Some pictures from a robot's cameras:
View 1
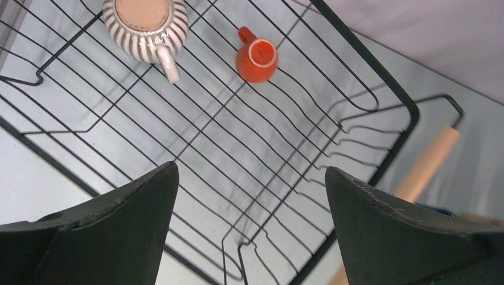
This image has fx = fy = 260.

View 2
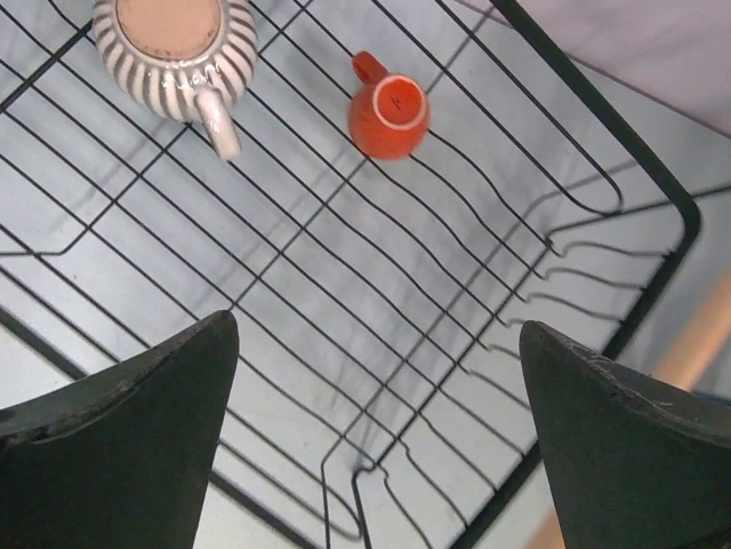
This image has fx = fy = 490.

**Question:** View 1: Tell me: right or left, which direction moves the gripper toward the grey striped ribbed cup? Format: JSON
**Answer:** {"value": "left"}

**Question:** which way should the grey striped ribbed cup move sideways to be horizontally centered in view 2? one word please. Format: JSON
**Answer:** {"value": "right"}

